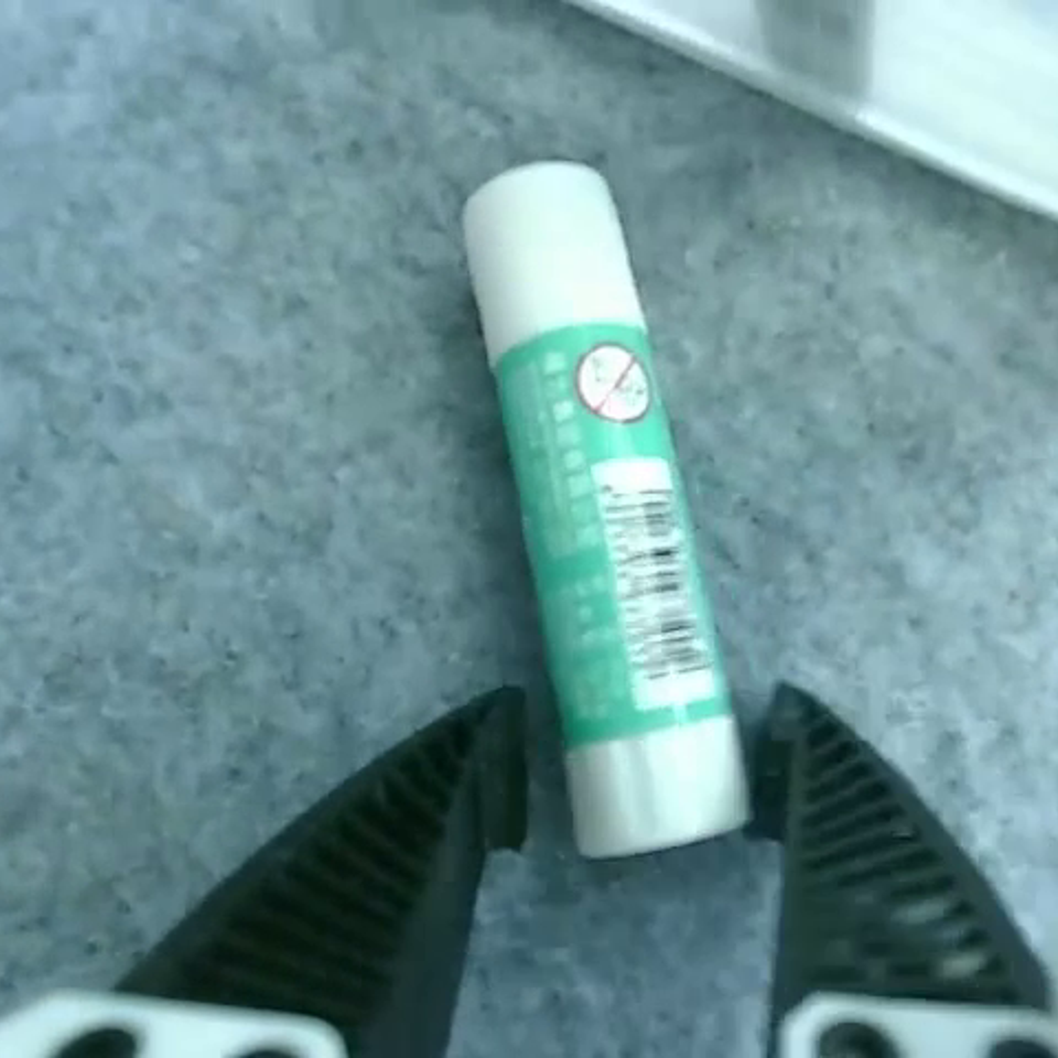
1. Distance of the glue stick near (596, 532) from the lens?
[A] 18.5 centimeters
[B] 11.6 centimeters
[B]
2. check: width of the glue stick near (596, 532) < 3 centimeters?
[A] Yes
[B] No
[A]
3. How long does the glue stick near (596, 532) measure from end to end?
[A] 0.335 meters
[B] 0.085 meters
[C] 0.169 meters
[B]
